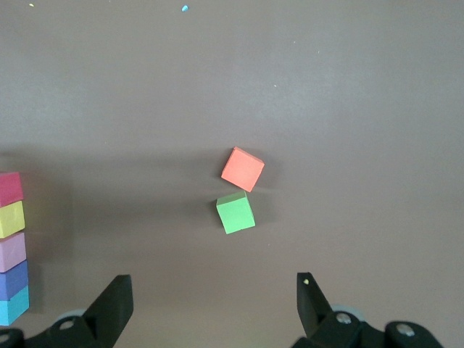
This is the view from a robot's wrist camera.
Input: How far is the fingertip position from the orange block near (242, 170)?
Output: It's 359 millimeters.
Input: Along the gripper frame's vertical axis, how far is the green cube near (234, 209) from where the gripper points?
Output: Move 48 millimeters down.
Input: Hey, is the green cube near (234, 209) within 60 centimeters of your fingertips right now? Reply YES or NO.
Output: YES
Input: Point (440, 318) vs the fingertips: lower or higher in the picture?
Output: Point (440, 318) is lower in the picture.
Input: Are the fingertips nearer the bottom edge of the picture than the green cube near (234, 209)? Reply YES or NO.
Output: YES.
